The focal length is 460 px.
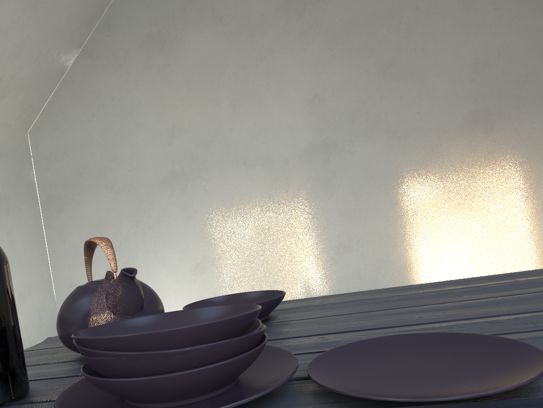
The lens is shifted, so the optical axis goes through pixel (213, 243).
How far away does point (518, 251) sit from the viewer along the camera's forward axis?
3727 mm

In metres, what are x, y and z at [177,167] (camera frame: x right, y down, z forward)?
(-0.33, -0.71, 4.32)

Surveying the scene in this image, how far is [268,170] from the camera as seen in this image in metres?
4.14

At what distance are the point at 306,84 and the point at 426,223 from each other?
1.56 meters

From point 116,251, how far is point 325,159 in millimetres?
2131

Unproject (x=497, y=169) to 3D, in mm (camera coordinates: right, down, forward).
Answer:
(2286, -599, 3737)

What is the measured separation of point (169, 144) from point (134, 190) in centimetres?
55

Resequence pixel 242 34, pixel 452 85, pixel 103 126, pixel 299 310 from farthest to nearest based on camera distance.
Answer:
1. pixel 103 126
2. pixel 242 34
3. pixel 452 85
4. pixel 299 310

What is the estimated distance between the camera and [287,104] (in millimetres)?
4083

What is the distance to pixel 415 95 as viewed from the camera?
3.85 metres

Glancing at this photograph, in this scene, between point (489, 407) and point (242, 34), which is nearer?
point (489, 407)

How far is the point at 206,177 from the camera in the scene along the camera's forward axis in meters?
4.27

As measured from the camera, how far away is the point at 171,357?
46 centimetres

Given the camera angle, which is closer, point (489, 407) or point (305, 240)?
point (489, 407)

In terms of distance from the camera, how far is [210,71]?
422 cm

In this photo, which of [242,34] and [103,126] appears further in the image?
[103,126]

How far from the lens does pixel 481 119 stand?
3751mm

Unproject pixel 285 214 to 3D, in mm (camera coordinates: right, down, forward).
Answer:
(636, -260, 4119)

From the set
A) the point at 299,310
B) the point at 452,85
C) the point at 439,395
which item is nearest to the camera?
the point at 439,395

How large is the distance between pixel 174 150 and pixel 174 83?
615 millimetres

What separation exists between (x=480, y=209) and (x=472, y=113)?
0.77 meters

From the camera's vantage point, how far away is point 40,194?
4.64 m

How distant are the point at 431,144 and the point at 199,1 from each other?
239cm
